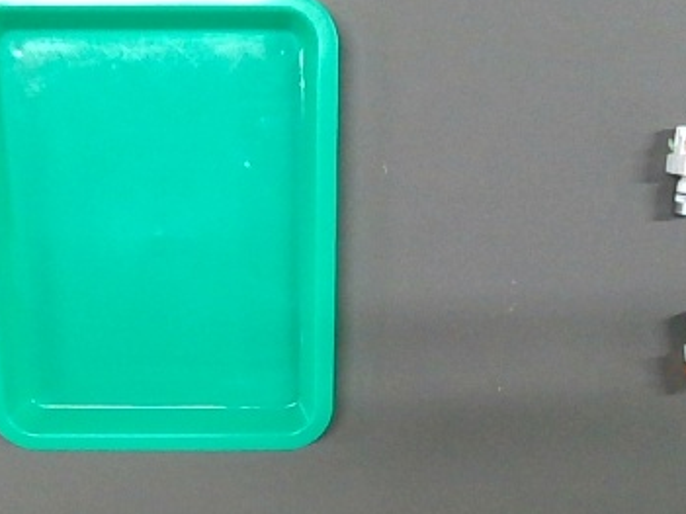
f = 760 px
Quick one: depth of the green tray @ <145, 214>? 0.559 metres
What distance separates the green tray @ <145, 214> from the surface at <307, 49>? 0.166 metres
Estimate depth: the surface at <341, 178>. 0.565 metres
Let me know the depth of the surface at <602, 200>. 0.582 metres
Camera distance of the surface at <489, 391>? 0.606 metres
